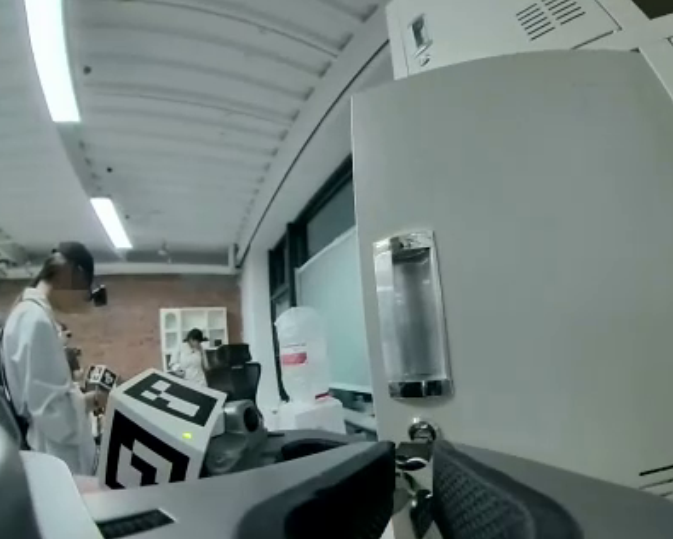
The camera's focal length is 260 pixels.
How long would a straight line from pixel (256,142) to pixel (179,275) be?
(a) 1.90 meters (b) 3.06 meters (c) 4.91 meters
b
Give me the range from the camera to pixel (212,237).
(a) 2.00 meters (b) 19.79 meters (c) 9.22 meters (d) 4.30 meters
d
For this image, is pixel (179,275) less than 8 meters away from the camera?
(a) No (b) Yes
b
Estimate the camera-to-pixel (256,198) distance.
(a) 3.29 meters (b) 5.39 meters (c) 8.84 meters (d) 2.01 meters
a
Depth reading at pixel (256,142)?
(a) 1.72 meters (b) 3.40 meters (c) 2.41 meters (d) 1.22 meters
c
